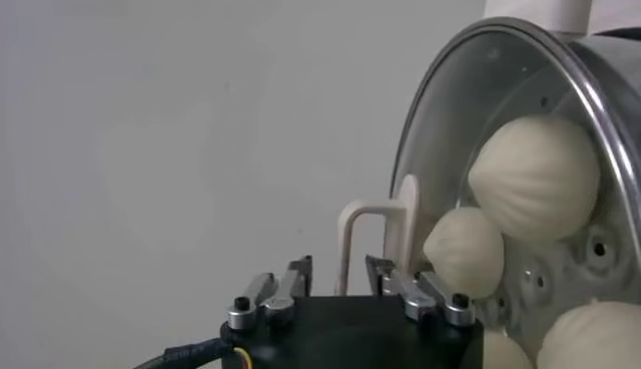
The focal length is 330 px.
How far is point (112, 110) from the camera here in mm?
529

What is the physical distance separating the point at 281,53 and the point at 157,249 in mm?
383

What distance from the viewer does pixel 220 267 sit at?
0.560 m

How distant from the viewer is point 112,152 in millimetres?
537

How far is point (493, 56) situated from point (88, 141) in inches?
23.35

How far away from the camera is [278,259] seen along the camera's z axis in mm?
560

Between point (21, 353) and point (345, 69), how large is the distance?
73.9 cm

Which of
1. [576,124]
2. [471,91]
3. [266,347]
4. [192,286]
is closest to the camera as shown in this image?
[266,347]

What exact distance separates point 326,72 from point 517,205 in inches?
15.45

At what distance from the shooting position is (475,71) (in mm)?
229

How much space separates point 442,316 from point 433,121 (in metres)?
0.177

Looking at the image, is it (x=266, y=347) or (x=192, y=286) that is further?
(x=192, y=286)

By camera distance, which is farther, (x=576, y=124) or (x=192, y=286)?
(x=192, y=286)

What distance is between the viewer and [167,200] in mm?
546

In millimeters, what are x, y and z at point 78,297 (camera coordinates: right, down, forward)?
(-425, 190, 565)

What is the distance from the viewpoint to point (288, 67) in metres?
0.514

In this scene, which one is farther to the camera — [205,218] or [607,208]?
[205,218]

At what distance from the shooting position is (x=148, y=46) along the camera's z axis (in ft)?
1.697

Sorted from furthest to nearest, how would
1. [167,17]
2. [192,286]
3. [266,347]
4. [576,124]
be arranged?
[192,286] > [167,17] > [576,124] > [266,347]

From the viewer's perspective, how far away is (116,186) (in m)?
0.543

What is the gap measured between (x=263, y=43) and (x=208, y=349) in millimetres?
478

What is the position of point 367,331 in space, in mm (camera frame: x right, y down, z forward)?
(19, 62, 142)

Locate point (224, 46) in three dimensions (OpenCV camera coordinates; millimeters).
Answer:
(-155, -221, 515)
